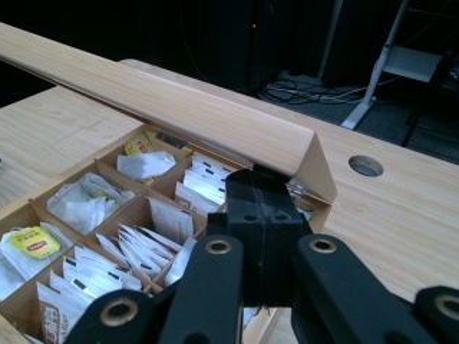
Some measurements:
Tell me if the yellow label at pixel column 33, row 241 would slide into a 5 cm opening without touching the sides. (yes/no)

Yes.

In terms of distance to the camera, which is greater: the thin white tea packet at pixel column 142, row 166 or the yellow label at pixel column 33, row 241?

The thin white tea packet.

